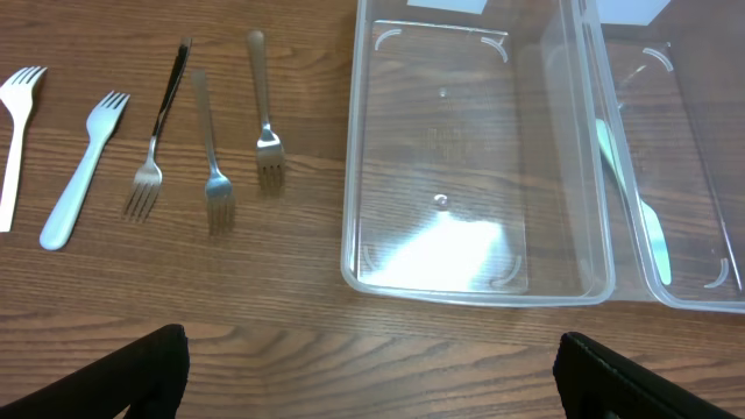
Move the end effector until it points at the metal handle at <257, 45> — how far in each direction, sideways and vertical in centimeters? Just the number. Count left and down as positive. 12.2, -5.3
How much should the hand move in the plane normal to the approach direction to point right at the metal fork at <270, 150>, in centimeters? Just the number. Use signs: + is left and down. 9.8, 3.5
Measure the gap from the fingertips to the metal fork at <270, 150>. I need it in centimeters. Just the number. 29.5
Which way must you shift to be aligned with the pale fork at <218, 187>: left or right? left
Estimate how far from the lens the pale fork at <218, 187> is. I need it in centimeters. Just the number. 34.6
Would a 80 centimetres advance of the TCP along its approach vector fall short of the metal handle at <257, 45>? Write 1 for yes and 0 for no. 0
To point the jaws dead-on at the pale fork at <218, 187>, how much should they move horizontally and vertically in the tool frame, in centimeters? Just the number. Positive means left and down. 14.3, 6.2
